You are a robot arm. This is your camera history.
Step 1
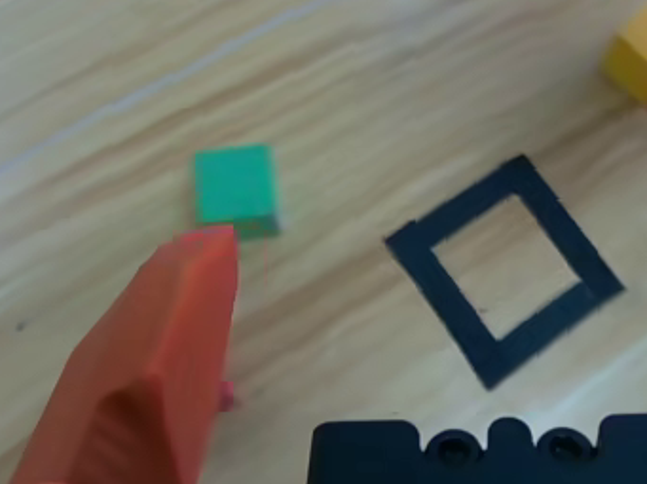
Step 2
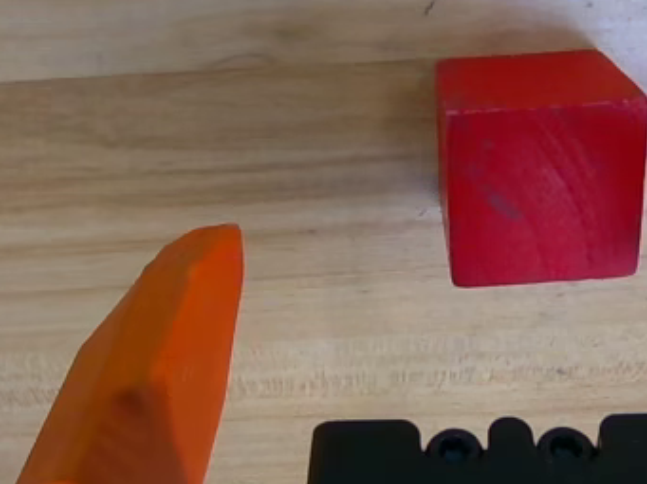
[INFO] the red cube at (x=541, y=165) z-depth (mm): 146
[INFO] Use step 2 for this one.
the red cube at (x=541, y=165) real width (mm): 41
